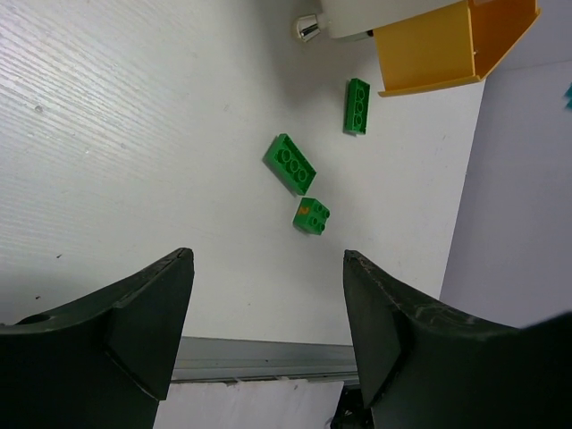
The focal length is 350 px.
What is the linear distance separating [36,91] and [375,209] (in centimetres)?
42.5

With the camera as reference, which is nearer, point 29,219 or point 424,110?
point 29,219

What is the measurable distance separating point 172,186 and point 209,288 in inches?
3.93

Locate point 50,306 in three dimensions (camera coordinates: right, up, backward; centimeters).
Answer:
(-15.2, -5.8, -23.0)

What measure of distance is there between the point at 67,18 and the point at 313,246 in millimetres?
311

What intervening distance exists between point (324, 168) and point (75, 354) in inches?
14.80

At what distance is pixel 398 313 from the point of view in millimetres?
81

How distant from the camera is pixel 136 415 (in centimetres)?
9.3

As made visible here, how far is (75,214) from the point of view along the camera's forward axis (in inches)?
9.23

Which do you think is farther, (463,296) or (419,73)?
(463,296)

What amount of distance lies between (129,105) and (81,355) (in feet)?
0.734

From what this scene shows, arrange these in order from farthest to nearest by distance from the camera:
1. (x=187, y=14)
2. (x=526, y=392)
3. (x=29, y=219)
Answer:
(x=187, y=14), (x=29, y=219), (x=526, y=392)

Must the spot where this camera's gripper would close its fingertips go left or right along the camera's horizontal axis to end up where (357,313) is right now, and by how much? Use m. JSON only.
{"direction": "right", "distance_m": 0.032}

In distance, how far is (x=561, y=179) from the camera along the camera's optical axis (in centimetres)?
72.6

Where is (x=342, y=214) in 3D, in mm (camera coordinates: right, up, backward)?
(83, 5, -457)

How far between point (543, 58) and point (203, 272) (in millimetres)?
925

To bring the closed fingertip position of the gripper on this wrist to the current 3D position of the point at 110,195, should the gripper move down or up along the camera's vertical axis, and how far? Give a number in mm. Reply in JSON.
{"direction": "up", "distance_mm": 33}

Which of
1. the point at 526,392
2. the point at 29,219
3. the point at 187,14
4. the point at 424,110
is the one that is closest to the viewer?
the point at 526,392

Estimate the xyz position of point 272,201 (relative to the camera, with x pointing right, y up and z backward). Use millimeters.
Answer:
(-7, 17, -364)

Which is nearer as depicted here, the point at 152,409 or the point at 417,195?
the point at 152,409

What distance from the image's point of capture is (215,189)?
12.32 inches

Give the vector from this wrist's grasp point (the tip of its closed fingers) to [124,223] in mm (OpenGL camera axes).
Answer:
(-109, 12, -109)

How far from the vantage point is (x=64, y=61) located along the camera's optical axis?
0.220m

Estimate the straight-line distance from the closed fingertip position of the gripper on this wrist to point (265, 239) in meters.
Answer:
0.214

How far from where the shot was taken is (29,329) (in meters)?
0.063

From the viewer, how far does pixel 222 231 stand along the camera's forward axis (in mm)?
323

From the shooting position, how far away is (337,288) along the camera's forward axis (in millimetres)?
468
